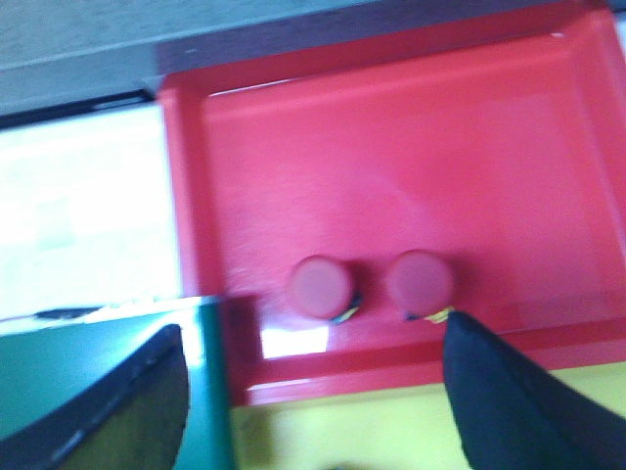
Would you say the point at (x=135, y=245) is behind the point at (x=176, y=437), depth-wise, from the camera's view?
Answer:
Yes
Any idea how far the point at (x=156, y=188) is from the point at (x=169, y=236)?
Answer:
4.1 cm
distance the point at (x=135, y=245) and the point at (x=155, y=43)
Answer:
15.3 cm
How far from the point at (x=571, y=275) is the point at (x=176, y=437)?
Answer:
30.6 cm
